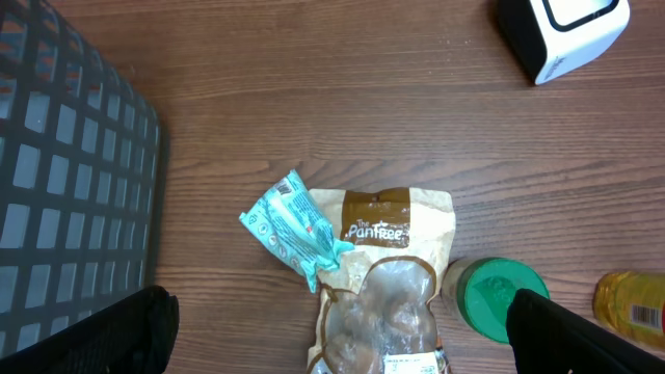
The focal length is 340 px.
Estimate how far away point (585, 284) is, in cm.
33.6
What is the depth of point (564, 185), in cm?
35.6
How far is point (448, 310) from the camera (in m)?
0.333
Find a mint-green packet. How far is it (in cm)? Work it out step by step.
Position in the image: (285, 221)
Opposite edges: (275, 255), (321, 213)
Span in the image = sqrt((321 - 275)**2 + (255 - 213)**2) = 62 px
True span ~ 6.1 cm
Depth = focal length * true span / span in the image = 340 * 6.1 / 62 = 33.5 cm
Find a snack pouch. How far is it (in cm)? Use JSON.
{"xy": [377, 336], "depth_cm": 30.9}
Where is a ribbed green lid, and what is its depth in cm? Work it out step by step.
Position in the image: (495, 276)
Opposite edges: (469, 325), (525, 264)
Span in the image = sqrt((525 - 469)**2 + (325 - 264)**2) = 83 px
True span ~ 6.5 cm
Depth = focal length * true span / span in the image = 340 * 6.5 / 83 = 26.6 cm
